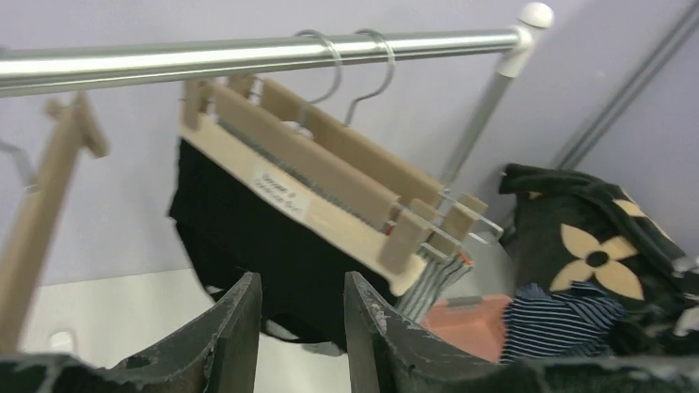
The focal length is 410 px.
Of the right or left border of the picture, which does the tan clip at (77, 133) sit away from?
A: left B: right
B
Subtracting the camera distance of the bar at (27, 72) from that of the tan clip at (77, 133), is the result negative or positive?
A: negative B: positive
B
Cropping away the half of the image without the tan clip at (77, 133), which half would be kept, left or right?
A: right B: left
B
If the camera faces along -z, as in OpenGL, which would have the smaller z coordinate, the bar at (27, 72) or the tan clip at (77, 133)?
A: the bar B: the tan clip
B
